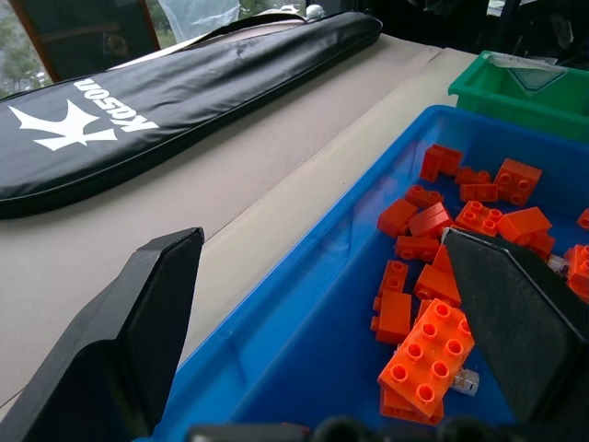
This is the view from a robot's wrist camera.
which is deeper pixel [465, 203] or pixel [503, 60]
Tell me briefly.
Pixel [503, 60], I'd say.
which is deeper pixel [392, 238] or pixel [247, 98]
Tell me briefly.
Pixel [247, 98], I'd say.
which is deeper pixel [493, 152] or pixel [239, 76]
Tell me briefly.
Pixel [239, 76], I'd say.
What's the spatial distance between pixel [247, 98] and pixel [239, 76]? Tell me briefly.
Best guess: 0.055 metres.
Given 0.2 metres, is pixel [387, 206] nearer the camera than that? Answer yes or no.
no
Estimate the distance that separates pixel [392, 238] and pixel [493, 152]. Answer in a sentence.
The distance is about 0.129 metres.
Estimate the distance that separates pixel [503, 60] and pixel [465, 203]. Tell me briefly.
Straight line: 0.195 metres.
